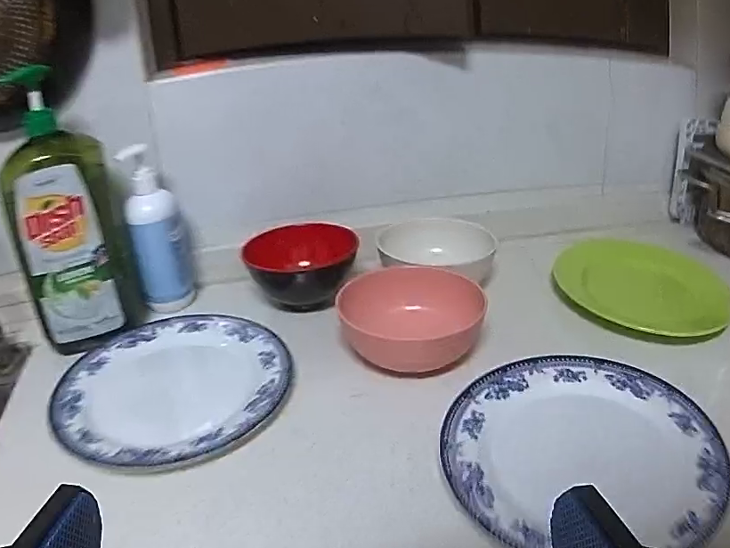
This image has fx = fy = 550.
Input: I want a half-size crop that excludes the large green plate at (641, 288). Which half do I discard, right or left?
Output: right
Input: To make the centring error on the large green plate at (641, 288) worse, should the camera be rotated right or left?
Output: left
